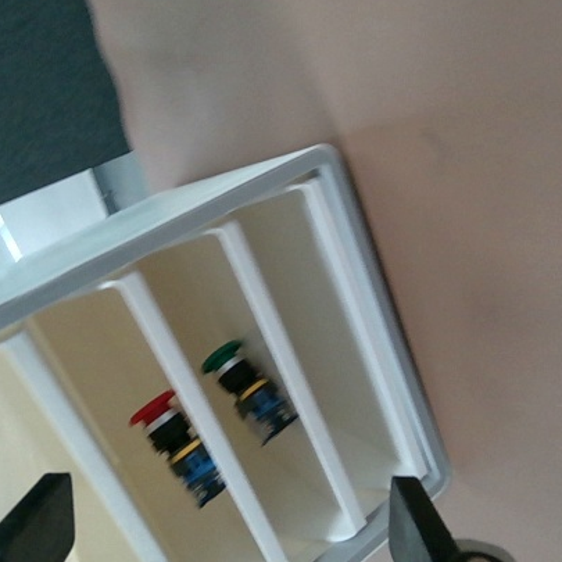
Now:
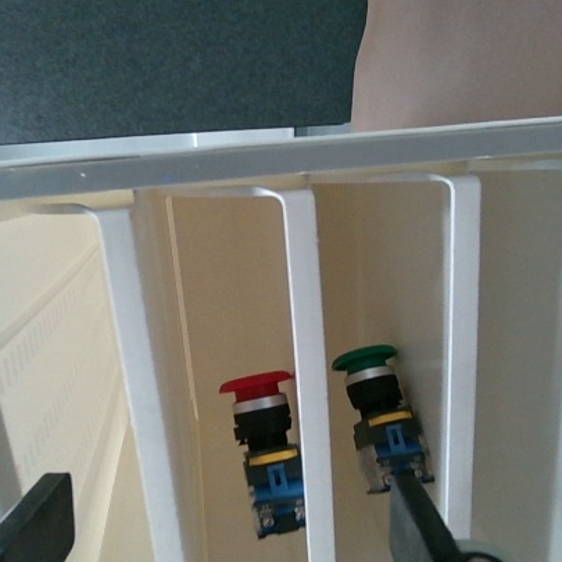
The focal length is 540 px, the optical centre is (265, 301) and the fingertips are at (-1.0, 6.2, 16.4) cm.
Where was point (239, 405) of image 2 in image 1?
[148, 428]
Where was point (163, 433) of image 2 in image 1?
[106, 466]
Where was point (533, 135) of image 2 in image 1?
[254, 186]
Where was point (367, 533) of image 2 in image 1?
[274, 473]
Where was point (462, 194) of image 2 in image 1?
[231, 234]
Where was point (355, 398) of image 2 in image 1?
[227, 386]
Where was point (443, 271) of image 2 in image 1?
[240, 285]
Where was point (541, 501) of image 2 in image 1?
[367, 389]
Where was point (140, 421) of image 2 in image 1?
[88, 464]
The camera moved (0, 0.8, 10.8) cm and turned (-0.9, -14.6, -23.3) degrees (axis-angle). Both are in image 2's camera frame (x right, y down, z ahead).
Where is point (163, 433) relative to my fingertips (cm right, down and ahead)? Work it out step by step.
In image 1: (106, 466)
Lens distortion: small
Corrected for the turn = (106, 466) rotated by (0.9, 14.6, 23.3) degrees = (198, 403)
Parallax in x = 198 - 163 = 35 px
Pixels from centre = 198 - 265 = -67 px
Depth = (focal length × move right - pixels from centre × move ahead) / parallax = (540 × 0 - (-67) × 10.8) / 35 = (0 - (-723.6)) / 35 = 723.6 / 35 = 20.7 cm
Right of the camera = (x - centre x) × depth / focal length = (163 - 265) × 20.7 / 540 = -3.9 cm
Down from the camera = (y - centre y) × depth / focal length = (433 - 301) × 20.7 / 540 = 5.1 cm
From the fingertips = (right, down, depth) - fingertips = (-3.9, 5.1, 20.7) - (-1.0, 6.2, 16.4) = (-2.9, -1.1, 4.3) cm
Is that point where the fingertips would close? no
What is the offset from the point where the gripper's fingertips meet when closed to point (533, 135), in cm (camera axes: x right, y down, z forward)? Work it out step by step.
In image 1: (254, 186)
Lens distortion: small
Corrected for the turn = (254, 186) rotated by (0.9, 14.6, 23.3) degrees = (441, 206)
Parallax in x = 441 - 533 = -92 px
Pixels from centre = 441 - 265 = 176 px
Depth = (focal length × move right - pixels from centre × move ahead) / parallax = (540 × 0 - 176 × 10.8) / (-92) = (0 - 1900.8) / (-92) = -1900.8 / (-92) = 20.7 cm
Right of the camera = (x - centre x) × depth / focal length = (533 - 265) × 20.7 / 540 = 10.3 cm
Down from the camera = (y - centre y) × depth / focal length = (135 - 301) × 20.7 / 540 = -6.4 cm
From the fingertips = (right, down, depth) - fingertips = (10.3, -6.4, 20.7) - (-1.0, 6.2, 16.4) = (11.3, -12.6, 4.3) cm
Is that point where the fingertips would close? no
